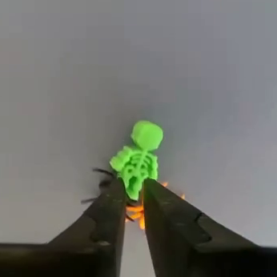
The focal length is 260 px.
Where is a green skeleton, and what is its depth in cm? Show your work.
Pixel: (138, 159)
Opposite edges: (122, 147), (158, 171)
Span in pixels = sqrt((158 - 122)^2 + (171 - 147)^2) = 43 px
Real span ≈ 2.0 cm
Depth = focal length * real span / span in pixels = 260 * 2.0 / 43 = 12.1 cm
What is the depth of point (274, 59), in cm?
10.8
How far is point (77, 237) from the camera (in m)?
0.06
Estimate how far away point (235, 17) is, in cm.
10.3
